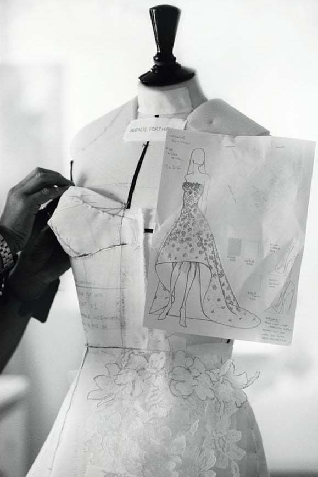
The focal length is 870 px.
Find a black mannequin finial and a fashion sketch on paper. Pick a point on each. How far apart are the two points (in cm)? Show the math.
Black mannequin finial: at (165, 49), depth ≈ 132.8 cm
Fashion sketch on paper: at (196, 263), depth ≈ 130.6 cm
Offset across the image ≈ 33.1 cm
Depth offset = 132.8 - 130.6 = 2.2 cm
Distance = √(offset across the image² + depth offset²) = √(33.1² + 2.2²) = 33.2 cm
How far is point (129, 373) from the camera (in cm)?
130.7
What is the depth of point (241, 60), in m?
1.415
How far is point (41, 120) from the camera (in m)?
1.480
